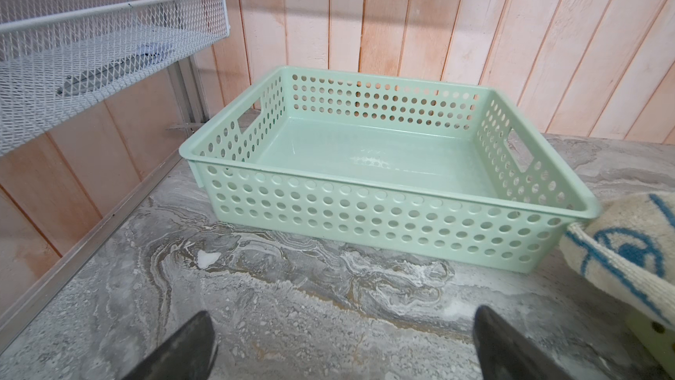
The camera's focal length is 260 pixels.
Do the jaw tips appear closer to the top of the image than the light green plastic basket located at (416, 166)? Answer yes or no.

no

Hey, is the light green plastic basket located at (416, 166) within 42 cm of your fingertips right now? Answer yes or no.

yes

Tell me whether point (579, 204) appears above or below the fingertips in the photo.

above

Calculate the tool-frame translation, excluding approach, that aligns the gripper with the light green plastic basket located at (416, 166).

10.7 cm right and 7.1 cm down

